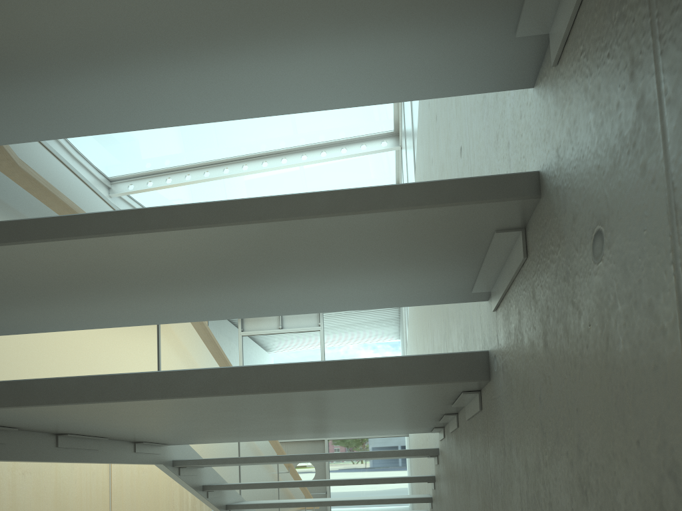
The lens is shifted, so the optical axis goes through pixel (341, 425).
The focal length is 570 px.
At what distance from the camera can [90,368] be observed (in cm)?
247

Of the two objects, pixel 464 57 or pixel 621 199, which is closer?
pixel 621 199

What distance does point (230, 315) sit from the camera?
1.28 meters

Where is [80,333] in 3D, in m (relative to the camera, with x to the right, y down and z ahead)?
(-1.11, -0.39, 2.41)

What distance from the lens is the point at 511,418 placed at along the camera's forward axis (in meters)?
1.06

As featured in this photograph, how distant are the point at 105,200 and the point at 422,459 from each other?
3.67m

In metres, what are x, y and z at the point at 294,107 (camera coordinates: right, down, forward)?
(-0.07, -0.45, 0.81)

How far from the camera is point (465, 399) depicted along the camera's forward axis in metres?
1.55

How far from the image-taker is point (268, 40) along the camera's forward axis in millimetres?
681

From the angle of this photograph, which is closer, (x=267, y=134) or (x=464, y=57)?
(x=464, y=57)

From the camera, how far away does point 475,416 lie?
1548 millimetres

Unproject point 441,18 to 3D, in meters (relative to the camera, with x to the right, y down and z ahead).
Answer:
(0.12, -0.47, 0.66)

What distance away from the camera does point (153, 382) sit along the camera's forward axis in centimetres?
136

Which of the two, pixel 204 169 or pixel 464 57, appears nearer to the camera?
pixel 464 57

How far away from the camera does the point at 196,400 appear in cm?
139

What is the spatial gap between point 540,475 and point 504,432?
284 mm

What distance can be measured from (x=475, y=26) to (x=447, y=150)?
4.35 ft

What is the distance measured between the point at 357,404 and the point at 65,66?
1.06 metres

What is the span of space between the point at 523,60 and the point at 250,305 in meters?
0.68

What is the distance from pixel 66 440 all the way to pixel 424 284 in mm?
1690

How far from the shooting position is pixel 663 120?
426 mm

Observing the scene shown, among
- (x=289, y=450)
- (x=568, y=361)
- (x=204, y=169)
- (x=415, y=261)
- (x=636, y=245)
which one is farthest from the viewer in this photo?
(x=289, y=450)

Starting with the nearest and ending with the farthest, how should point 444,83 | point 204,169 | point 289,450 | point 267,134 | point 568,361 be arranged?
1. point 568,361
2. point 444,83
3. point 267,134
4. point 204,169
5. point 289,450
